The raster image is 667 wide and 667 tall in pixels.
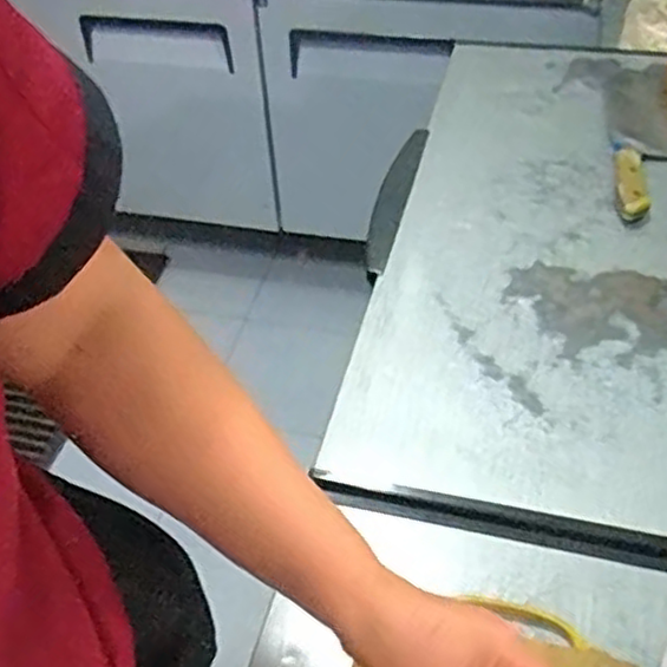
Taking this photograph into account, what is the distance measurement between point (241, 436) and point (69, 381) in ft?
0.303

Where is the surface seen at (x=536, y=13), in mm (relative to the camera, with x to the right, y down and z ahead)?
(342, -539, 1377)

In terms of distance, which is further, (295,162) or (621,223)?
(295,162)

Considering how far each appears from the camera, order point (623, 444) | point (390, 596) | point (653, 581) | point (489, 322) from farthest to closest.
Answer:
point (489, 322), point (623, 444), point (653, 581), point (390, 596)

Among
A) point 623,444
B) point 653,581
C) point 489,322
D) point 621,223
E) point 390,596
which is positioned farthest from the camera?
point 621,223

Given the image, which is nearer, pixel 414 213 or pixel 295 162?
pixel 414 213

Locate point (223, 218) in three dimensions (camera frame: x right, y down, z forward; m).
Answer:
(-0.263, -0.273, 1.911)

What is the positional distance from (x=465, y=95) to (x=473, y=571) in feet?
2.208

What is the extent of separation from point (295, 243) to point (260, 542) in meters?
1.689

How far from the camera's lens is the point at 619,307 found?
0.742 metres

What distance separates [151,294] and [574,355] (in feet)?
1.392

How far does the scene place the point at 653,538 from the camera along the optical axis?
22.96 inches

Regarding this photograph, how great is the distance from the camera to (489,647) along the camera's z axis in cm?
41.5

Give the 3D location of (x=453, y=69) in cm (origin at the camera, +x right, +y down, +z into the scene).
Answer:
(16.4, -36.1, 111.0)

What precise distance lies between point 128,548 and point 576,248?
1.748 feet

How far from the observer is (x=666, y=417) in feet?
2.150

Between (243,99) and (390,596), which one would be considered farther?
(243,99)

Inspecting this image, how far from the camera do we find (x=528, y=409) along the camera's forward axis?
0.668 m

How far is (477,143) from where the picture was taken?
96.2 centimetres

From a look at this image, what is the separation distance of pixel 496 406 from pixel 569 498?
0.100 metres

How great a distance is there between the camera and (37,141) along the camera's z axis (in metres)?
0.313

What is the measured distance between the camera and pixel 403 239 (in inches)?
32.33

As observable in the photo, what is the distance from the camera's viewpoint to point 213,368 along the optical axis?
42.2 cm
